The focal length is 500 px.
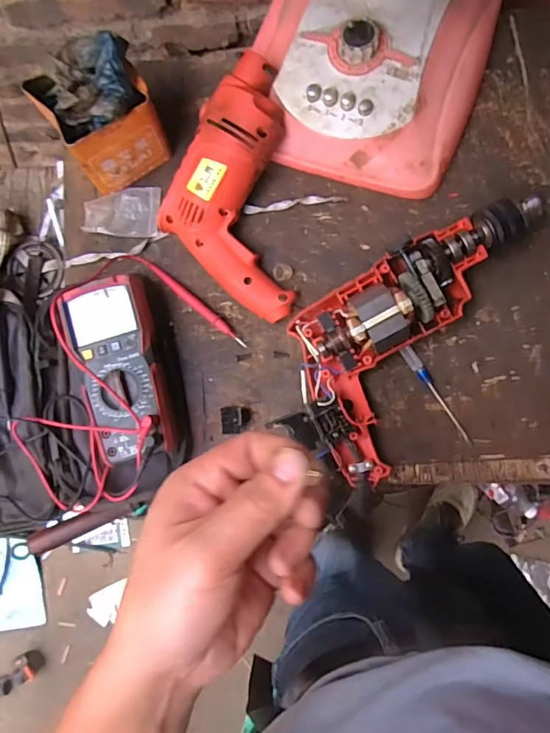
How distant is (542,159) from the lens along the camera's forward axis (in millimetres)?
518

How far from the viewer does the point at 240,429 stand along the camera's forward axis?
1.681 feet

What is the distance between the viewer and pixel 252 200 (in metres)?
0.542

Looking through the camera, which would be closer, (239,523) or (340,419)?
(239,523)

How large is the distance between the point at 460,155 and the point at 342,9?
7.34 inches

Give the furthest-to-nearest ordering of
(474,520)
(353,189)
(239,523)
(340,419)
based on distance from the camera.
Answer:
(474,520)
(353,189)
(340,419)
(239,523)

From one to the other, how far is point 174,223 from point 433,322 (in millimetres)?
286

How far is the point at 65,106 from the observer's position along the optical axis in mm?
470

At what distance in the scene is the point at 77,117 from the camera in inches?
18.93

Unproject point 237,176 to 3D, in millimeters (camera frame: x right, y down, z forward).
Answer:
(-38, -192, 508)

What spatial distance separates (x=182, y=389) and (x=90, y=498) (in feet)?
0.464

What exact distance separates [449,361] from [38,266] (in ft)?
1.492

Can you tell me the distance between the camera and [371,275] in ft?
1.582

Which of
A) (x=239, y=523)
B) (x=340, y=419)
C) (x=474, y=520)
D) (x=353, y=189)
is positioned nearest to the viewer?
(x=239, y=523)

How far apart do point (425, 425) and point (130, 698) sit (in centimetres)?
36.3

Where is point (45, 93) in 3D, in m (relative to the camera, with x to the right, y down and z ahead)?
(-0.223, -0.265, 0.488)

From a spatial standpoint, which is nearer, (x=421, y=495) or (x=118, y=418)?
(x=118, y=418)

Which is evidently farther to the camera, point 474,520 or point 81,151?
point 474,520

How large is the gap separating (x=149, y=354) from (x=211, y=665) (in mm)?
322

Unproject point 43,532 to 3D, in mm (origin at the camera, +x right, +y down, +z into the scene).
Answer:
(-321, 230, 697)

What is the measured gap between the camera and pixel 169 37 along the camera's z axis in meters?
0.708

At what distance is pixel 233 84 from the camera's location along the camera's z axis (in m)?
0.497

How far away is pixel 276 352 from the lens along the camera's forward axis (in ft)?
1.727
